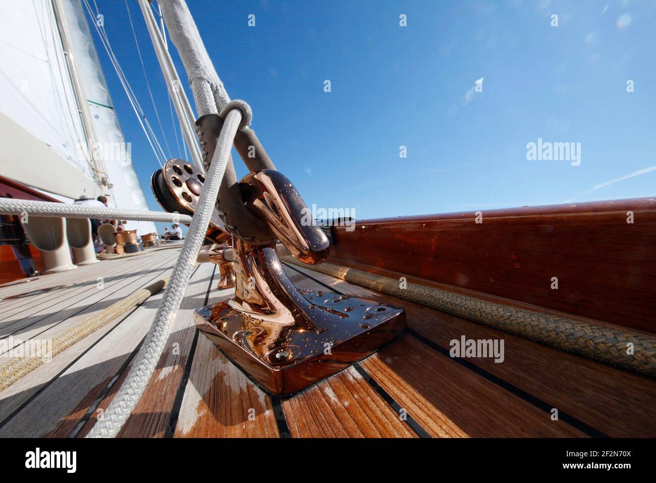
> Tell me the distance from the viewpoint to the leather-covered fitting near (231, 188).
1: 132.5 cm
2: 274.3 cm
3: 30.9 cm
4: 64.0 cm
3
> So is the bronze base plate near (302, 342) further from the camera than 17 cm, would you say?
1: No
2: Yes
2
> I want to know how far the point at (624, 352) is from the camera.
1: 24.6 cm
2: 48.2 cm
1
